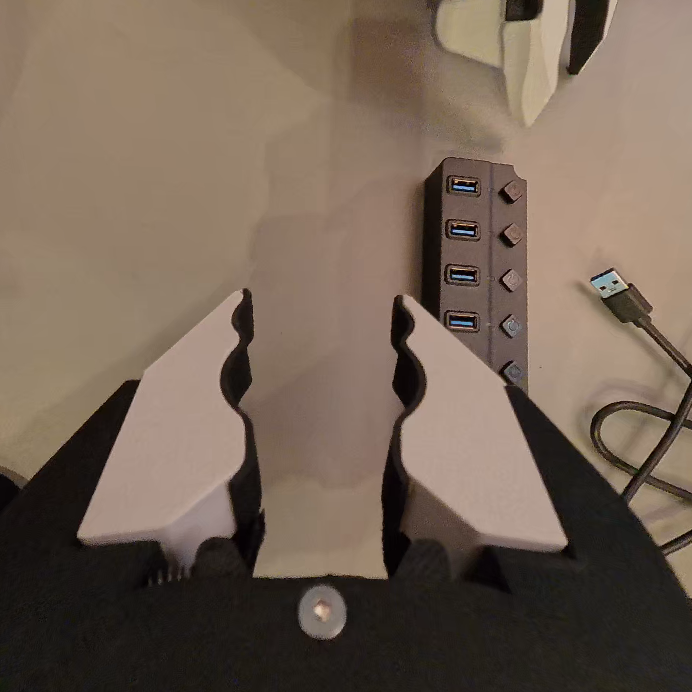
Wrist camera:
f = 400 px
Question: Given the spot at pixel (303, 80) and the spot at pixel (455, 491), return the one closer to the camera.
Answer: spot at pixel (455, 491)

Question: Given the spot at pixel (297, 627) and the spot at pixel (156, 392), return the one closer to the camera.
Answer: spot at pixel (297, 627)

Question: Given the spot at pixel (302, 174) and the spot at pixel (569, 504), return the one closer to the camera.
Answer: spot at pixel (569, 504)

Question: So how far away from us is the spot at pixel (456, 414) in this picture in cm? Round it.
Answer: 9

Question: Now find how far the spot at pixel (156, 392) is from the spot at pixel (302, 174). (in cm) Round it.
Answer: 16

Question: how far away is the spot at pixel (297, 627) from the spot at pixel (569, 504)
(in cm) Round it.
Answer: 5

